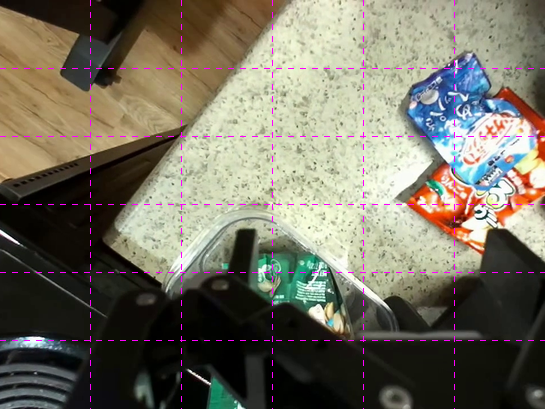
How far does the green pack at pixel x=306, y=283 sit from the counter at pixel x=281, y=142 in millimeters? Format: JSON {"answer_mm": 132}
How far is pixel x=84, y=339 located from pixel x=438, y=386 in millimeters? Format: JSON {"answer_mm": 346}
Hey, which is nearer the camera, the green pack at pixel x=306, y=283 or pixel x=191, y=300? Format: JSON {"answer": "pixel x=191, y=300"}
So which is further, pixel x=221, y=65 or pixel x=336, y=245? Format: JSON {"answer": "pixel x=221, y=65"}
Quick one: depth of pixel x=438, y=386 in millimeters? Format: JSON {"answer_mm": 81}
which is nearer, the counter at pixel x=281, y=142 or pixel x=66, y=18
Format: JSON {"answer": "counter at pixel x=281, y=142"}
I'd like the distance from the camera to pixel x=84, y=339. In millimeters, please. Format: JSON {"answer_mm": 359}
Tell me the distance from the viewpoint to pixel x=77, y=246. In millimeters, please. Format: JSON {"answer_mm": 373}
